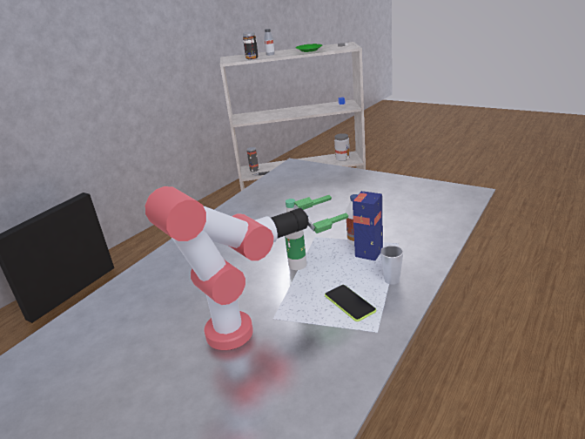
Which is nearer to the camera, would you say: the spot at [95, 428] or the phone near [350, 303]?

Pretty sure it's the spot at [95, 428].

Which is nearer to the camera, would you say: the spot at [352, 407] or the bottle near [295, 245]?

Pretty sure it's the spot at [352, 407].

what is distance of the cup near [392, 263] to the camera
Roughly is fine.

The camera is 1.4 m from the cup near [392, 263].

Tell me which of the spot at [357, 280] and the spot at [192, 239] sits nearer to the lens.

Looks like the spot at [192, 239].

